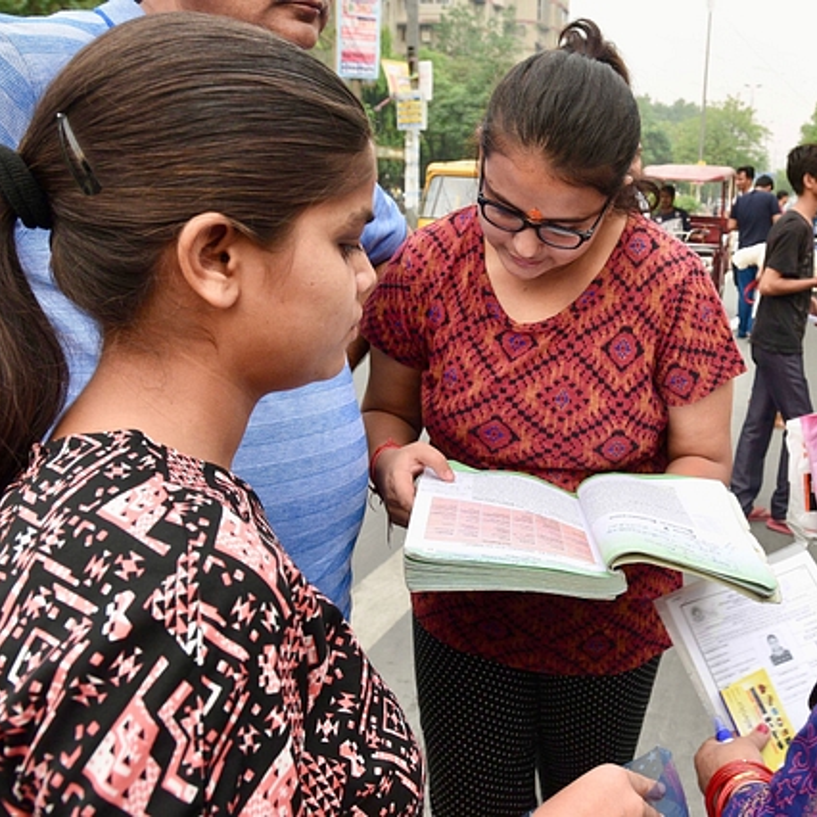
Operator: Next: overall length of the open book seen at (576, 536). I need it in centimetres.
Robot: approx. 34.4 centimetres
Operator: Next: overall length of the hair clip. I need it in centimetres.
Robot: approx. 6.5 centimetres
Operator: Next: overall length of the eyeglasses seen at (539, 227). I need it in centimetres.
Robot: approx. 13.5 centimetres
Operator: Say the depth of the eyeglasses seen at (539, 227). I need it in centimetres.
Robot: approx. 121.0 centimetres
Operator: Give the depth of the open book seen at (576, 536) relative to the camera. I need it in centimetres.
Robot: approx. 110.5 centimetres
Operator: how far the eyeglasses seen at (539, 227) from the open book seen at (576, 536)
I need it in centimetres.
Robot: approx. 35.2 centimetres
